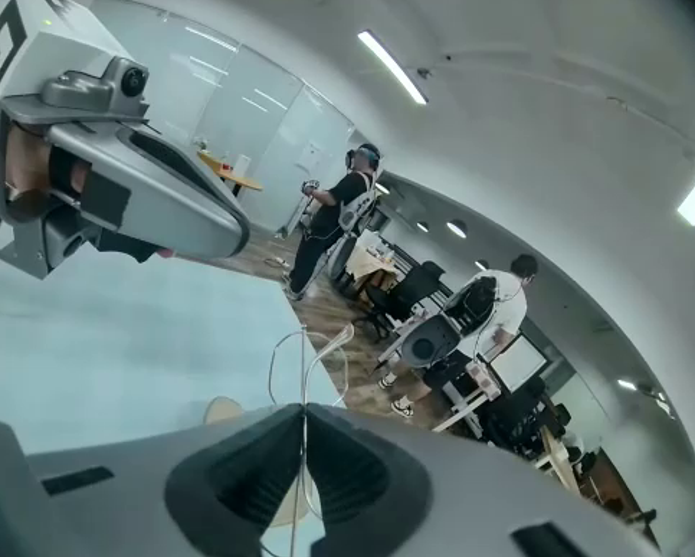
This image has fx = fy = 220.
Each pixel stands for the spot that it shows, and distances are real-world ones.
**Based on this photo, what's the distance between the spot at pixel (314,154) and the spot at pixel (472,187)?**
2.46 metres

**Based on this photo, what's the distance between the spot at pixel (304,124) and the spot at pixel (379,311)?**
2.97 metres

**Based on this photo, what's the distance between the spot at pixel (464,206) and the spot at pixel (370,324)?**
2.20 metres

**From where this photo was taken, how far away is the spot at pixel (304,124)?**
2.95 metres

